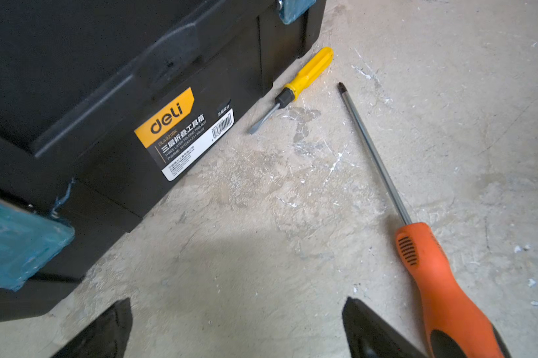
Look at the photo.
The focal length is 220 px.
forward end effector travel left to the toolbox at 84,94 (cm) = 6
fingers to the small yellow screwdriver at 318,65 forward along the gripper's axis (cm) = 20
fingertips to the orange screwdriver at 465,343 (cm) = 12
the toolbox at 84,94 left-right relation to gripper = left
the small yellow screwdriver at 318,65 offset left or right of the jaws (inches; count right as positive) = 3
